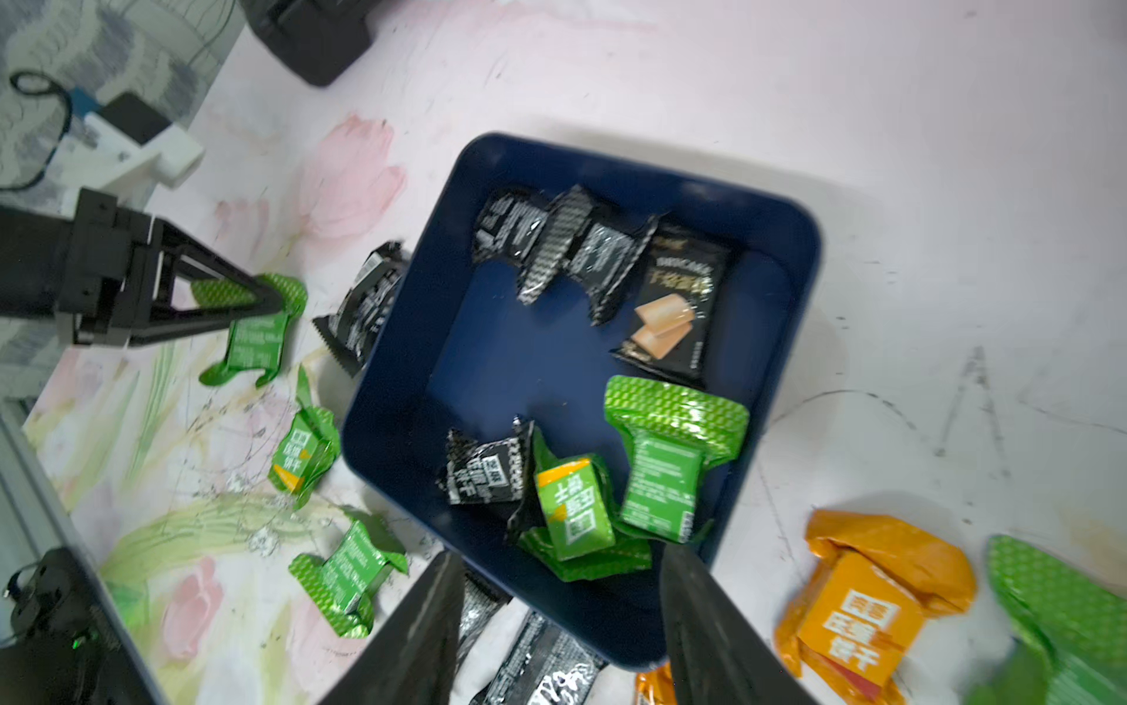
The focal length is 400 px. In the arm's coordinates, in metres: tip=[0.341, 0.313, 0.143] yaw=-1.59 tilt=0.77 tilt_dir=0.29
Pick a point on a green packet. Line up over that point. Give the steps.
Green packet: at (682, 429)
Spot straight below the gripper: (621, 516)
Offset right in the picture ≈ 0.031 m
Offset up in the picture ≈ 0.039 m
Picture right, in the arm's axes = (cos(yaw), sin(yaw)) = (cos(-1.59), sin(-1.59)) = (-0.019, -1.000)
Picture up, in the arm's axes = (-sin(yaw), cos(yaw)) = (1.000, -0.019)
Move = offset right × picture right + offset up × picture up = 0.031 × (-0.019, -1.000) + 0.039 × (1.000, -0.019) = (0.038, -0.032) m
Goal = tip + move = (0.341, 0.313) + (0.038, -0.032) = (0.379, 0.281) m
Distance to move = √(0.038² + (-0.032)²) = 0.050 m
Already lined up (within 0.02 m)? 0.050 ≥ 0.02, so no
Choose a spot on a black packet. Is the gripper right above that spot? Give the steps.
Black packet: at (687, 260)
Spot straight below the gripper: (621, 516)
Offset right in the picture ≈ 0.040 m
Offset up in the picture ≈ 0.121 m
Picture right, in the arm's axes = (cos(yaw), sin(yaw)) = (cos(-1.59), sin(-1.59)) = (-0.019, -1.000)
Picture up, in the arm's axes = (-sin(yaw), cos(yaw)) = (1.000, -0.019)
Move = offset right × picture right + offset up × picture up = 0.040 × (-0.019, -1.000) + 0.121 × (1.000, -0.019) = (0.120, -0.042) m
Goal = tip + move = (0.341, 0.313) + (0.120, -0.042) = (0.461, 0.271) m
Distance to move = √(0.120² + (-0.042)²) = 0.127 m
Lined up (within 0.02 m)? 0.127 ≥ 0.02, so no
